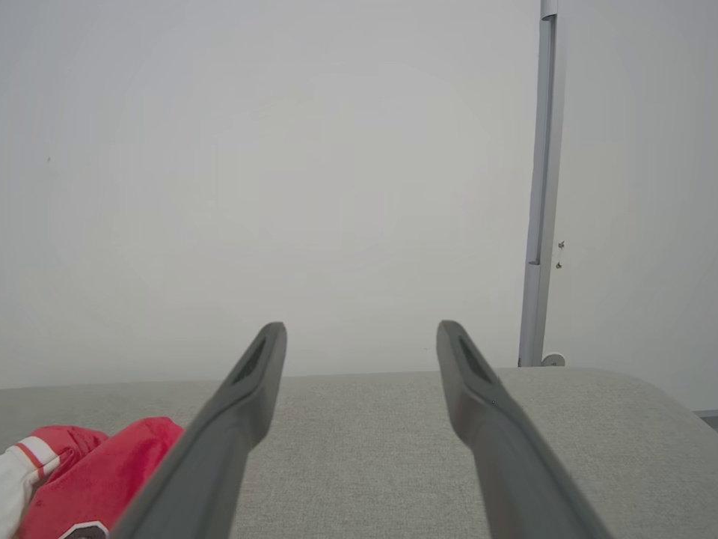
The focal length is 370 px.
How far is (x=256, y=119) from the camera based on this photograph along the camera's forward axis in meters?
0.57

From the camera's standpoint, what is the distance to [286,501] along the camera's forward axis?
1.047 ft

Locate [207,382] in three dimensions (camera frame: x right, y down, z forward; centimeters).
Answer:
(-22.1, 16.7, 54.2)

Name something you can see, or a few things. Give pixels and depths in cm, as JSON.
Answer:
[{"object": "garment", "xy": [62, 480], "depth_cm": 25.9}]

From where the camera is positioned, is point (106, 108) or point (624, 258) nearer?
point (106, 108)

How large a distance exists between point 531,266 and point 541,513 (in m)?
0.70

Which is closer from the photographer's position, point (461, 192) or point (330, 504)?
point (330, 504)

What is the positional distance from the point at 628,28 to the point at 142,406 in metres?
0.92

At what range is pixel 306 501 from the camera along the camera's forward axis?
319 mm

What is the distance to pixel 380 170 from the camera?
1.946ft

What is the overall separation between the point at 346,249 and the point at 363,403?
263 mm

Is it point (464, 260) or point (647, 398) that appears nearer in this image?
point (647, 398)

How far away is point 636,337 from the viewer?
73.6cm

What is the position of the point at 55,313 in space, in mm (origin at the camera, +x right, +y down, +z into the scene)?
(-554, 80, 662)

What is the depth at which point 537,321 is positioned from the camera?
72.0 centimetres

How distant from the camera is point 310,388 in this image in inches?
19.46

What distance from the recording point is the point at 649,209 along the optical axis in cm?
66.8

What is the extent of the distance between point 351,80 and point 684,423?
60.2 cm
